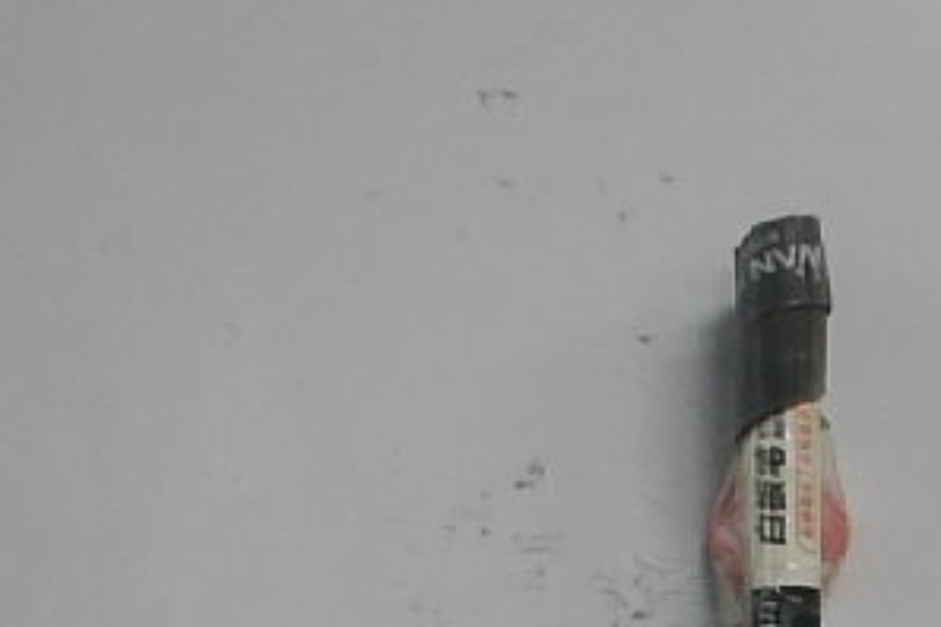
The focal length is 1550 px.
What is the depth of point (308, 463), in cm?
34.8
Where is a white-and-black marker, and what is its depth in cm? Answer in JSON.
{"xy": [780, 261], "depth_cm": 32.4}
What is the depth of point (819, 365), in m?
0.327
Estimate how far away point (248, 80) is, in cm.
36.5
